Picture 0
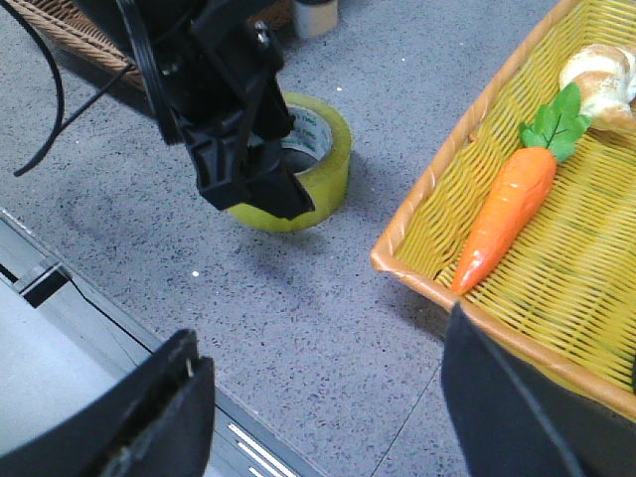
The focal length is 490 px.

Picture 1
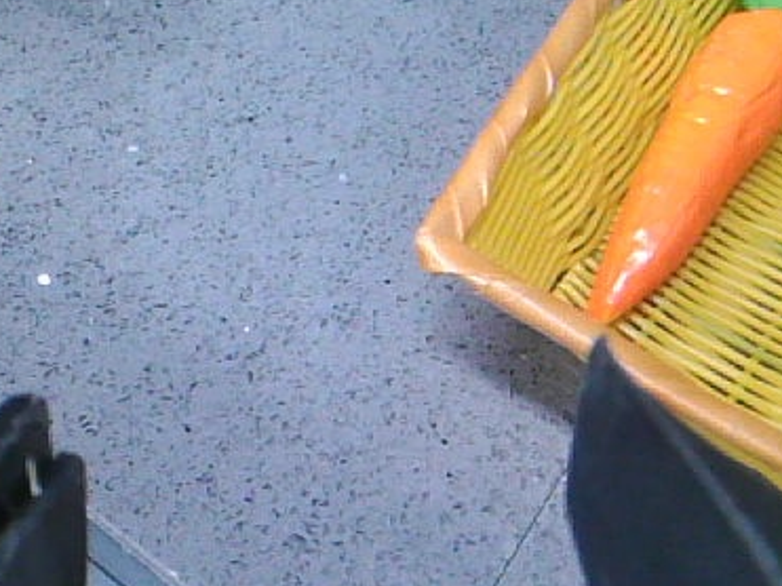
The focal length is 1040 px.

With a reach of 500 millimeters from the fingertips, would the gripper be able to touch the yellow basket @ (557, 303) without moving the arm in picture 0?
yes
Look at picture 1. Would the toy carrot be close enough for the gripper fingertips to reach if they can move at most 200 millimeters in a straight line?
no
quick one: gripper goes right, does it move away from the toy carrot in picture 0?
no
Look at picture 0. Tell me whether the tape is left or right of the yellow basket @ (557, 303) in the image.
left
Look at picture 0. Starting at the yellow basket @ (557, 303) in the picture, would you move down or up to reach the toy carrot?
up
